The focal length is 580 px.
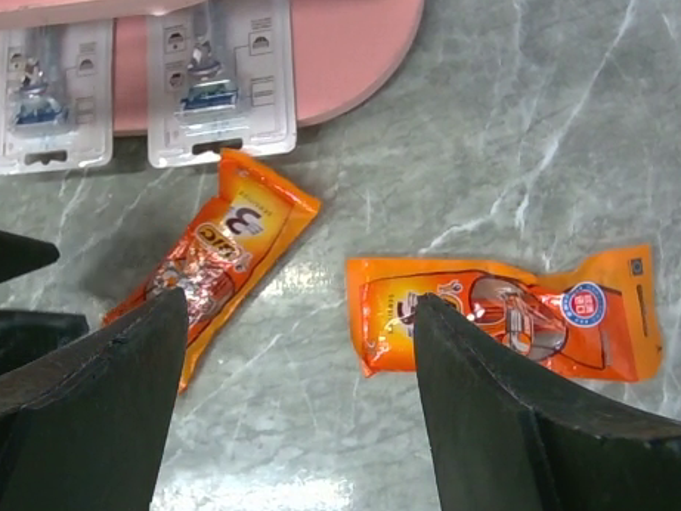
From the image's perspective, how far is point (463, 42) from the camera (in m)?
0.376

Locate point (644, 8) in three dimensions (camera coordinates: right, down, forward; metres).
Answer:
(0.186, -0.151, 0.354)

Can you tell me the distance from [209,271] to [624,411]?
0.312m

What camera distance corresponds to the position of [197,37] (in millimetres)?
367

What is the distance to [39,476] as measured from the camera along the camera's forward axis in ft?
0.239

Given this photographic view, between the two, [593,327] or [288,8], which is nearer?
[593,327]

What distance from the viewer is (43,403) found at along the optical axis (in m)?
0.076

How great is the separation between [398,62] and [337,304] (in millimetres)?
160

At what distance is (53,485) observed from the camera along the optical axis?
3.02 inches

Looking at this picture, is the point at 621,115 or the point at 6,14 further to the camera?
the point at 621,115

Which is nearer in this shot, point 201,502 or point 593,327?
point 593,327

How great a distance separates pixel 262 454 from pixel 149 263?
0.154 m

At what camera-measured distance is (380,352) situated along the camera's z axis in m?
0.355

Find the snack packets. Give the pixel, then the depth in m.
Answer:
[505, 313], 0.336 m

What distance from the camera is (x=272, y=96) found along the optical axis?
0.368 meters

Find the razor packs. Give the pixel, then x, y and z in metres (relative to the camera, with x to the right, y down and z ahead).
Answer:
(50, 96), at (-0.203, -0.111, 0.393)

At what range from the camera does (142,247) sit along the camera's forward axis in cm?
41.5

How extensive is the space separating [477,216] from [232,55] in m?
0.191

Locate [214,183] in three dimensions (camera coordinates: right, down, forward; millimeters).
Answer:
(-89, -51, 407)
